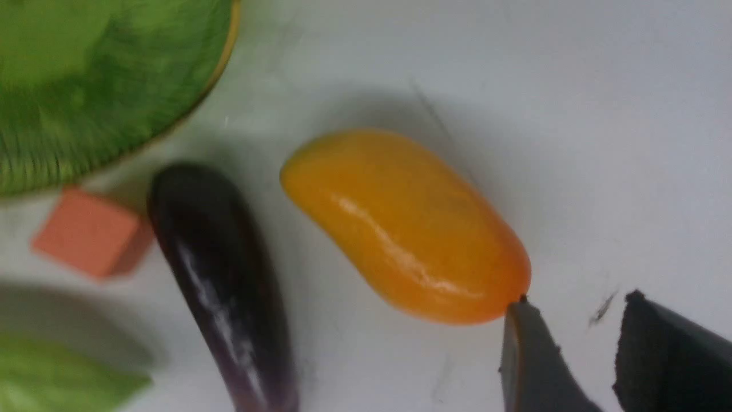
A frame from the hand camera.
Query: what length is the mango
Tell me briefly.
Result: close to 11.0 cm
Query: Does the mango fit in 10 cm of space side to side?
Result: Yes.
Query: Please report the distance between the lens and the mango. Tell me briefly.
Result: The depth is 21.9 cm.
